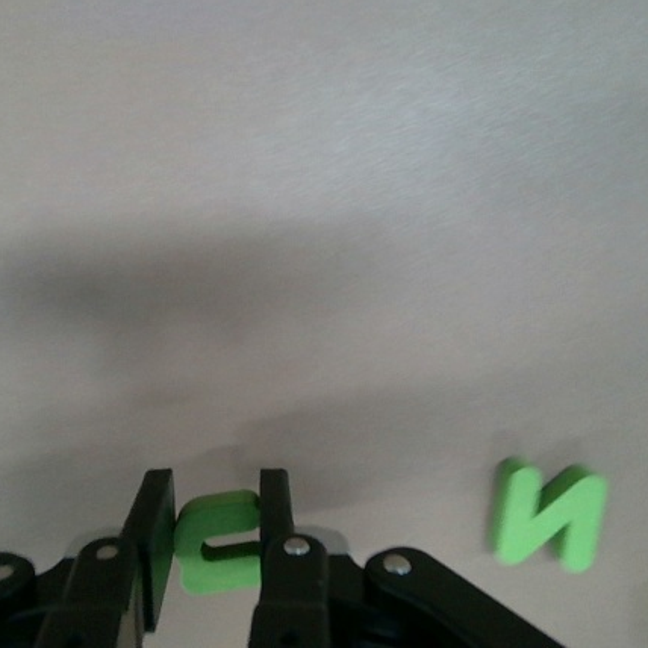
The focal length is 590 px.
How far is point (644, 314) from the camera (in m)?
0.179
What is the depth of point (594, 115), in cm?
17.2
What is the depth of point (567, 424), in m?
0.184
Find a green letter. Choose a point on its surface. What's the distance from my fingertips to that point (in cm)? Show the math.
Where the fingertips would meet: pixel (215, 500), depth ~ 16.4 cm
Green letter: pixel (562, 515), depth ~ 18.0 cm
Forward = object depth - fingertip depth = 18.0 - 16.4 = 1.6 cm
Right of the fingertips ~ 10.6 cm
Down from the fingertips ~ 1.1 cm
Total distance = sqrt(forward**2 + right**2 + down**2) = sqrt(1.6**2 + 10.6**2 + 1.1**2) = 10.8 cm
